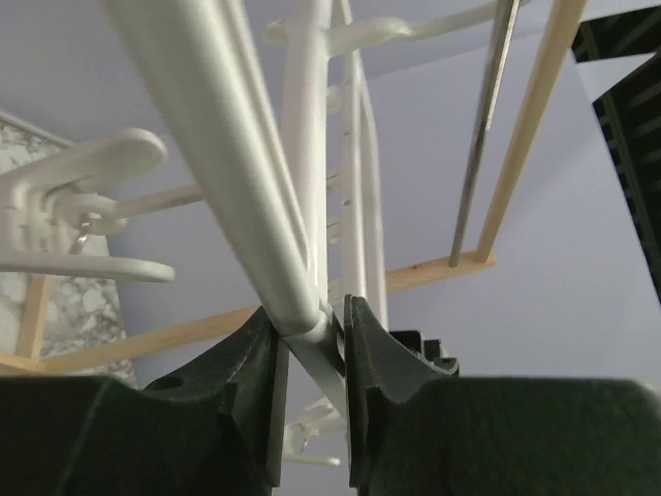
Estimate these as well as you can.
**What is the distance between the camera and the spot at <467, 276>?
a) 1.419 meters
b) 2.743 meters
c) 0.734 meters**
c

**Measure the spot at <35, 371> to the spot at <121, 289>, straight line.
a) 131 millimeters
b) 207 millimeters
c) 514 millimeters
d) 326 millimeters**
d

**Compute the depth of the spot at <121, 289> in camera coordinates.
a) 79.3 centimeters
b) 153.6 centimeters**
a

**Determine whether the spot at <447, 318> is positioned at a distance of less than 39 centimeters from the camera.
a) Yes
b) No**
b

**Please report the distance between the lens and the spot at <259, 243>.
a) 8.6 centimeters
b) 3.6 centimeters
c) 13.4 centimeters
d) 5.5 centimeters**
a

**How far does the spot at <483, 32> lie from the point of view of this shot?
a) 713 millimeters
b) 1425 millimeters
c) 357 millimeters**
a

